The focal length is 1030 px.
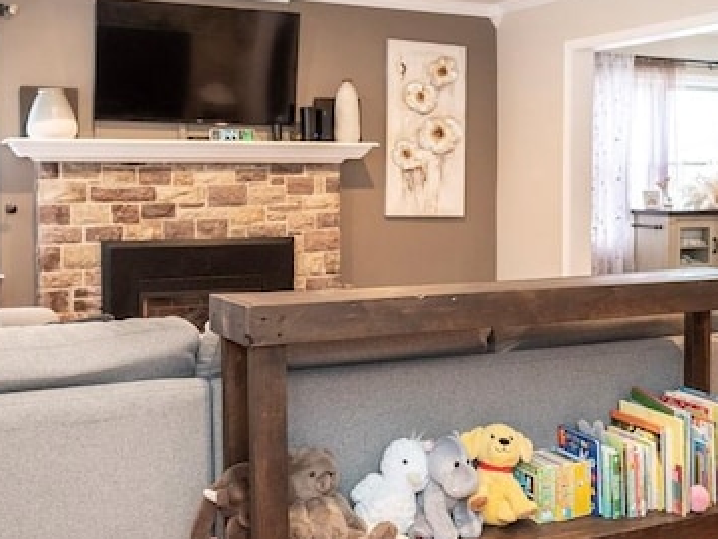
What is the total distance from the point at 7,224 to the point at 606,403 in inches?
168

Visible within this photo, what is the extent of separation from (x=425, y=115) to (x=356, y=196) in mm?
750

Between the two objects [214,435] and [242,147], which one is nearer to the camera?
[214,435]

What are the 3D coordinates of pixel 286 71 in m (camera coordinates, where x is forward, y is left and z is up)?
(6.64, 0.45, 1.25)

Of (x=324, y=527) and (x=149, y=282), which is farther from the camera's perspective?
(x=149, y=282)

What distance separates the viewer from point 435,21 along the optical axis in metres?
7.13

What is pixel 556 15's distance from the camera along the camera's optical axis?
265 inches

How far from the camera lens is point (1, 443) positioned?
2.15 m

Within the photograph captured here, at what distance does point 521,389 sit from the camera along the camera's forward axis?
8.79 ft

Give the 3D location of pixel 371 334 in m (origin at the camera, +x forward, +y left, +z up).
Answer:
(2.18, -0.03, -0.14)

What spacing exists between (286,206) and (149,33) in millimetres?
1300

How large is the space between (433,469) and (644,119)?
6.89 metres

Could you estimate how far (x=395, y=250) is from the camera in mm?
7099

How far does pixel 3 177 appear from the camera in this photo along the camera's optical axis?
6028mm

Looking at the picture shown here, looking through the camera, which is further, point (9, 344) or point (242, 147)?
point (242, 147)

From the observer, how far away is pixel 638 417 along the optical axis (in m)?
2.69

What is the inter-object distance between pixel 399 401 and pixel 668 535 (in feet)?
2.56

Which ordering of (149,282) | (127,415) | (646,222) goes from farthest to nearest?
(646,222) > (149,282) > (127,415)

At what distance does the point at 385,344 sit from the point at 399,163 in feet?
15.3

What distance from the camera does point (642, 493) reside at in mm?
2606

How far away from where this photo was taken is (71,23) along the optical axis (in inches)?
243

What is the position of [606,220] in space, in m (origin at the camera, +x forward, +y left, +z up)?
(8.49, -2.06, 0.41)

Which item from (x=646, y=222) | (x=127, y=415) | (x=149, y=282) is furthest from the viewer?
(x=646, y=222)
